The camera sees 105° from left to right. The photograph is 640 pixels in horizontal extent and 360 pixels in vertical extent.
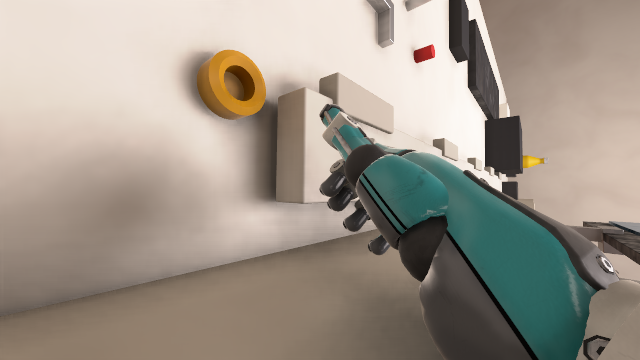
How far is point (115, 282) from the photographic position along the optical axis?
0.120 meters

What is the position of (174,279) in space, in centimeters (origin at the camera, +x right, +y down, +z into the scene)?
(-7.9, 5.4, 13.3)

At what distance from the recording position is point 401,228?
58mm

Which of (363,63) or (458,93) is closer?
(363,63)

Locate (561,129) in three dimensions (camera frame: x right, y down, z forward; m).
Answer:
(2.134, -0.446, 2.168)

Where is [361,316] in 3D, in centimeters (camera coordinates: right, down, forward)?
(1.6, 5.4, 9.7)

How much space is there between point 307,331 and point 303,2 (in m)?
0.255

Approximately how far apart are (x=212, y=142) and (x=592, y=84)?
312.2cm

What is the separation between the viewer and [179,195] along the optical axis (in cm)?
14.2

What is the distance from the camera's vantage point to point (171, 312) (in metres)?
0.098

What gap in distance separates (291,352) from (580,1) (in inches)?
135.55

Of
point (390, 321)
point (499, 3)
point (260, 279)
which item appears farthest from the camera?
point (499, 3)

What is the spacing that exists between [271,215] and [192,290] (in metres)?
0.081

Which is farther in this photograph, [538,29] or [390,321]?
[538,29]

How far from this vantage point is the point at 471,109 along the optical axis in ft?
2.778

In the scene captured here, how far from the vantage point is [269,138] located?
0.192 meters

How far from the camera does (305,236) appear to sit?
0.221m

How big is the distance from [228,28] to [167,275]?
161 millimetres

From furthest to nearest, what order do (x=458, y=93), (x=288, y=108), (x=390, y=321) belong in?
1. (x=458, y=93)
2. (x=288, y=108)
3. (x=390, y=321)

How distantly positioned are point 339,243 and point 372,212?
170 millimetres

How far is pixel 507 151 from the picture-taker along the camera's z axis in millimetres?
1020

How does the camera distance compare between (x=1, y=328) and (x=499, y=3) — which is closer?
(x=1, y=328)

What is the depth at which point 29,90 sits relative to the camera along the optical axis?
3.95 inches
